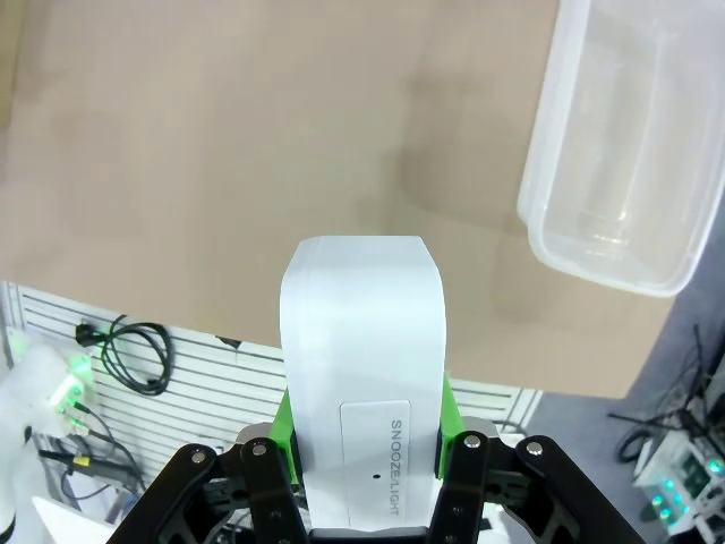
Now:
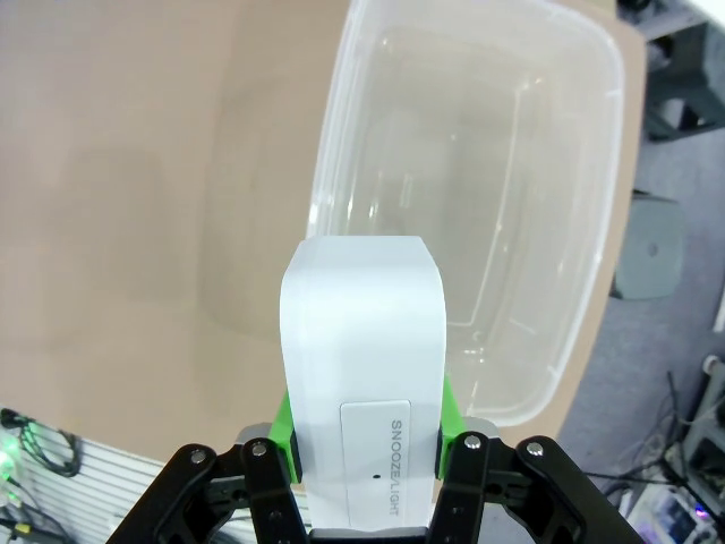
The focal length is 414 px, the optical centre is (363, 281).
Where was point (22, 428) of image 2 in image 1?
[103, 345]
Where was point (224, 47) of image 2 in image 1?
out of view
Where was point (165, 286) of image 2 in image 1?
[360, 162]
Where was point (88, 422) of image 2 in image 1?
[228, 316]
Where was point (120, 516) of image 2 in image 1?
[205, 435]
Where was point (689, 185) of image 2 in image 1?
out of view
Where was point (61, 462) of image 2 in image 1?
[144, 380]
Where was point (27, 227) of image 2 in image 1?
[184, 99]
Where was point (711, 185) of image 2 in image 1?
out of view
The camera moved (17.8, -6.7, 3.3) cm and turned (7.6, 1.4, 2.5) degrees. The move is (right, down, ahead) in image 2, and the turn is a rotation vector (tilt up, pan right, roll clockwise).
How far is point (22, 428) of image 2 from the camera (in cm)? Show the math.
Same point in image 1: (103, 345)
Lens distortion: too large to triangulate
Estimated depth ≈ 53.9 cm
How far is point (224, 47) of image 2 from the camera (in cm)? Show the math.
Same point in image 1: out of view, so can't triangulate
Estimated depth ≈ 32.3 cm
